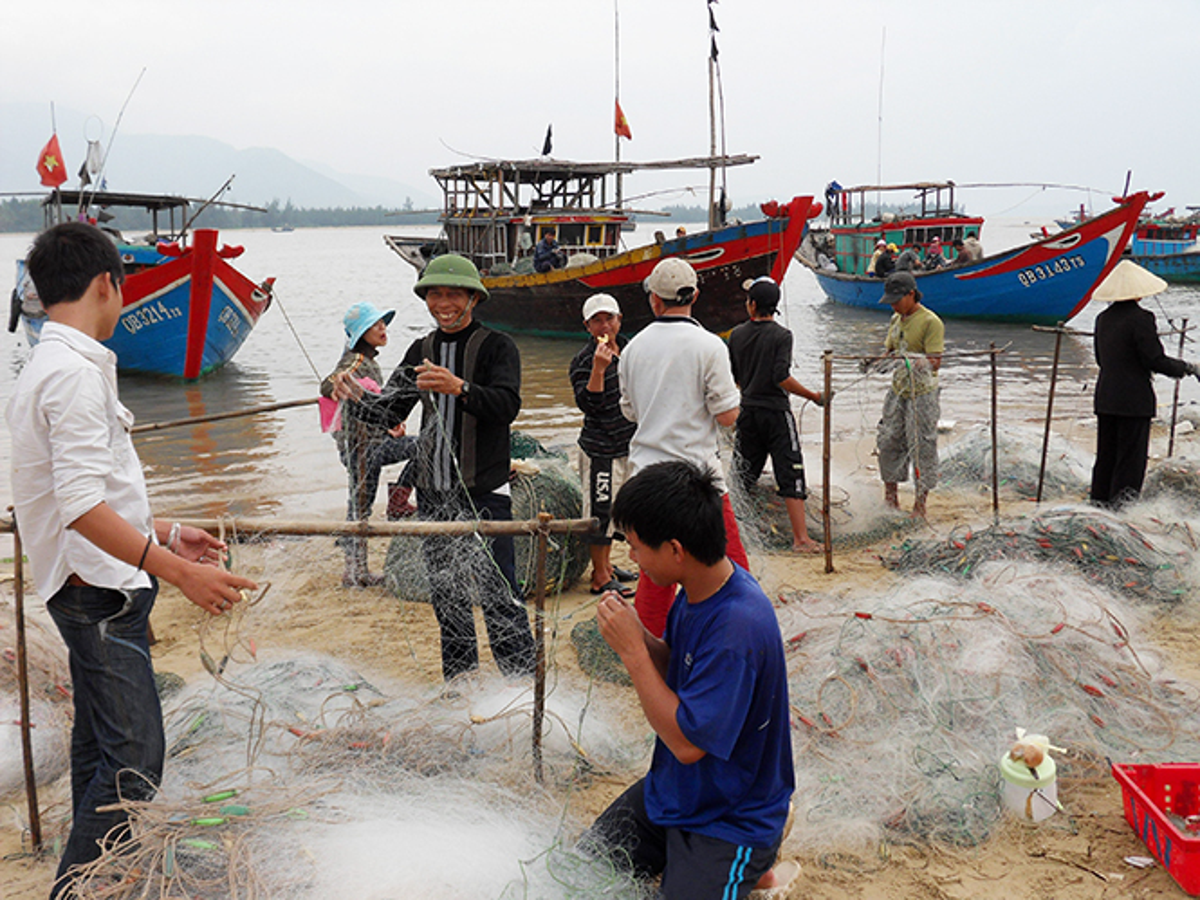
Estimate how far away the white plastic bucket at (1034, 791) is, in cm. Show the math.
Edges: (1046, 753), (1046, 819)
Real size ≈ 19.9 cm
Size in pixels = 819 - 753 = 66 px
Focal length ≈ 930 px
Distance from the camera = focal length * real size / size in pixels = 930 * 19.9 / 66 = 280.4 cm
